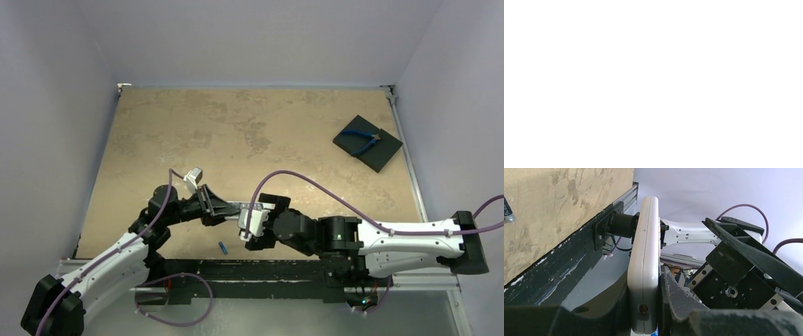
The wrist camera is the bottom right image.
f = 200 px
The gripper tips — how far from the remote control located at (644, 261)? (in cm) Answer: About 4.4 centimetres
